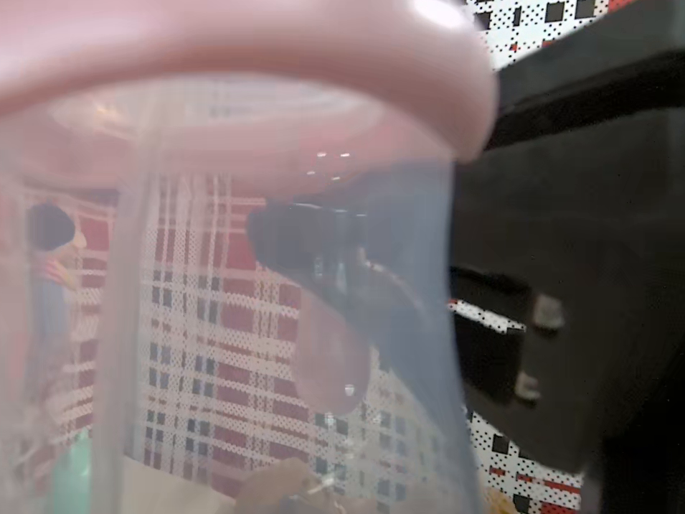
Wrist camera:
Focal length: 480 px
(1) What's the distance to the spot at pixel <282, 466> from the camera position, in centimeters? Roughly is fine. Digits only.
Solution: 7
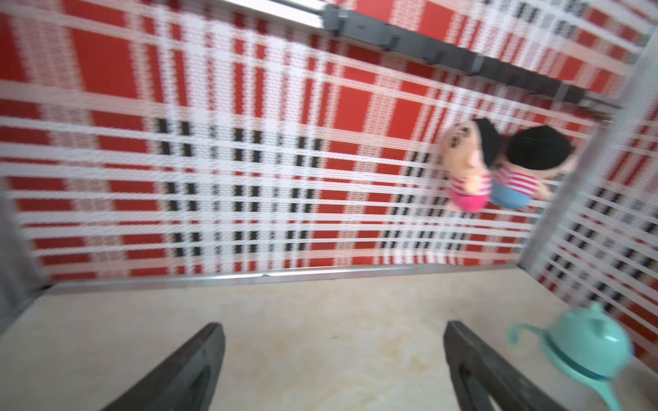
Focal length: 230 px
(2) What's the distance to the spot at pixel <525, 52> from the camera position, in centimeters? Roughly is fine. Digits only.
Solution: 46
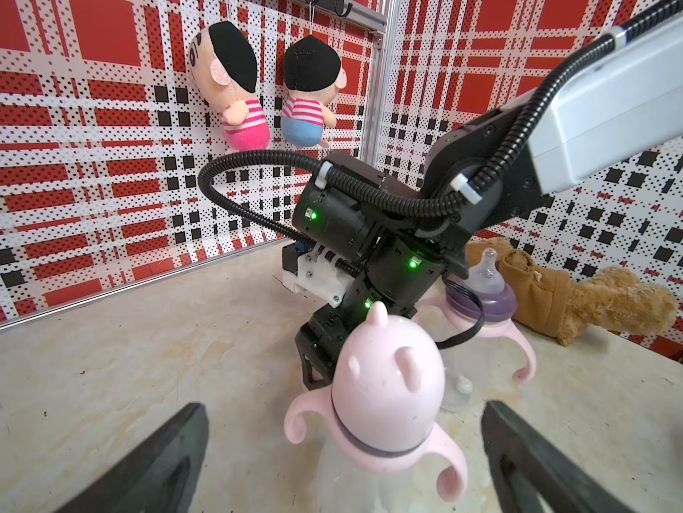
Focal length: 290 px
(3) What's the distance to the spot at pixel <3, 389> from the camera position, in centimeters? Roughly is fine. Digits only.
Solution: 31
